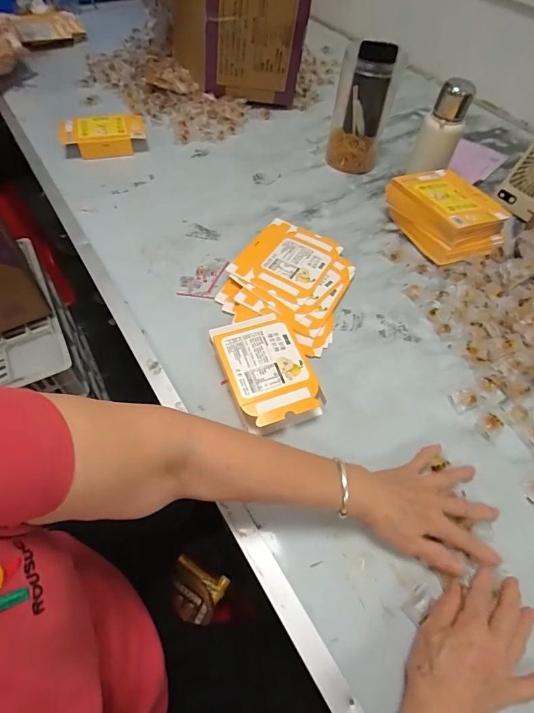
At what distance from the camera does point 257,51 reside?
863mm

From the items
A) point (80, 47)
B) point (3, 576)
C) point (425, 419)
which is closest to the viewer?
point (3, 576)

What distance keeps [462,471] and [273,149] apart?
0.773m

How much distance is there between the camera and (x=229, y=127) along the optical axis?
0.911 metres

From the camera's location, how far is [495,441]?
489mm

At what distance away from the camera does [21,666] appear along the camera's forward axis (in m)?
0.207

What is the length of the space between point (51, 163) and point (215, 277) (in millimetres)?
502

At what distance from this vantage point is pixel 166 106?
0.922m

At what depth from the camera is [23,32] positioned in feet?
3.545

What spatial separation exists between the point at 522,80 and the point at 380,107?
2.721ft

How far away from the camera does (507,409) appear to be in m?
0.513

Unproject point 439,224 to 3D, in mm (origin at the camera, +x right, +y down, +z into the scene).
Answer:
(284, -219, 634)

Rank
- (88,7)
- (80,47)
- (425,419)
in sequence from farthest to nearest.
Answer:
(88,7) > (80,47) > (425,419)

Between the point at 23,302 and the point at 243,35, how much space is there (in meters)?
0.739

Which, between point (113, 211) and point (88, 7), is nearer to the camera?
point (113, 211)

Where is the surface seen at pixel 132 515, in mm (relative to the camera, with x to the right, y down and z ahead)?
(-109, 129, 310)

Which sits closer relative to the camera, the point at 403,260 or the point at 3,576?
the point at 3,576

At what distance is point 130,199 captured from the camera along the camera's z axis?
738 mm

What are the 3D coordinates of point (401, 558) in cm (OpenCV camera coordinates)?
(14.2, 21.3, 40.4)

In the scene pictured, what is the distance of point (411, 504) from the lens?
39.6cm

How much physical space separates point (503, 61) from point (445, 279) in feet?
3.550

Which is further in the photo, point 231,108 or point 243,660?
point 231,108

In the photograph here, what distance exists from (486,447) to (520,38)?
1.358 meters
